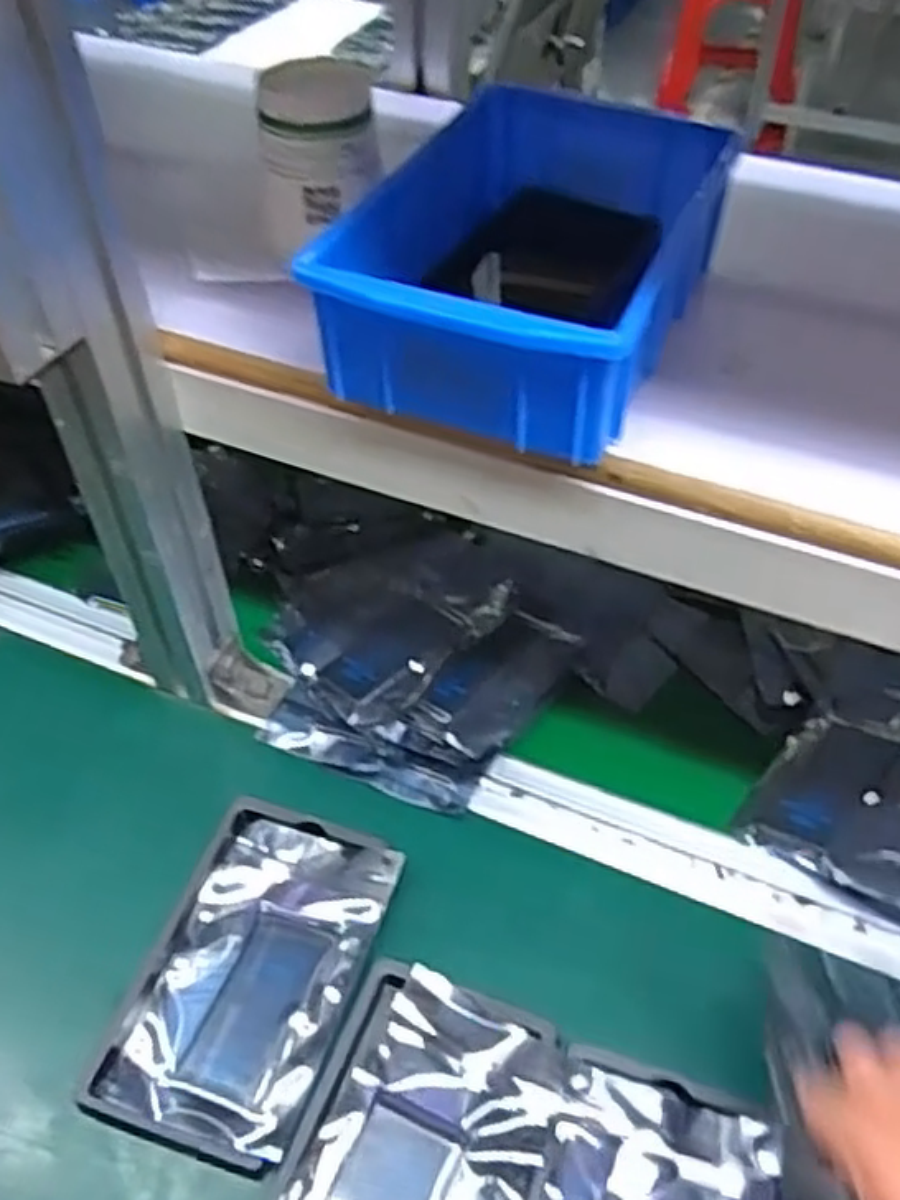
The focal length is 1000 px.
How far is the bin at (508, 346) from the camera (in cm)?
43.6
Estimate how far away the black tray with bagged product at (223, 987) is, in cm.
48.0
